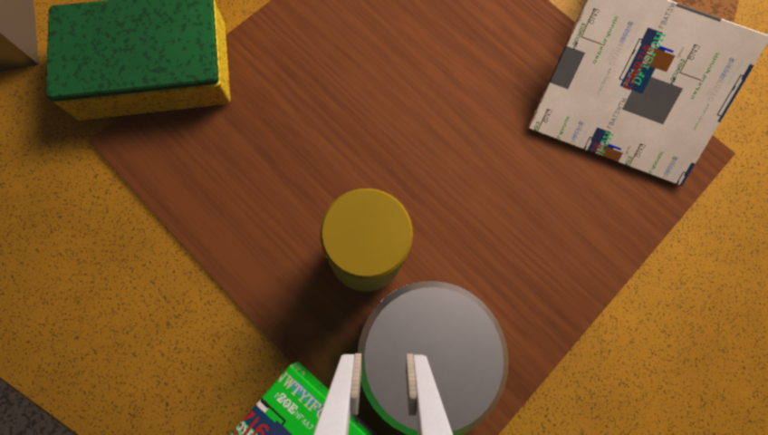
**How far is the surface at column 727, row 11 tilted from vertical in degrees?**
About 90°.

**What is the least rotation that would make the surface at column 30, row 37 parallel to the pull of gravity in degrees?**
About 0°.

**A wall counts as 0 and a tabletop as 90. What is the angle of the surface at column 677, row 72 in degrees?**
About 57°.

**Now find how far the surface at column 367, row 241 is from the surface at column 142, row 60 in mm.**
About 194 mm.

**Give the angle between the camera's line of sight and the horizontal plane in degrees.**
About 76°.

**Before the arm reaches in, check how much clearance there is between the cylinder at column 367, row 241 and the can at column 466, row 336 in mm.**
About 7 mm.

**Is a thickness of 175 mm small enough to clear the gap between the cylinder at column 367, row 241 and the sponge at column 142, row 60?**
No.

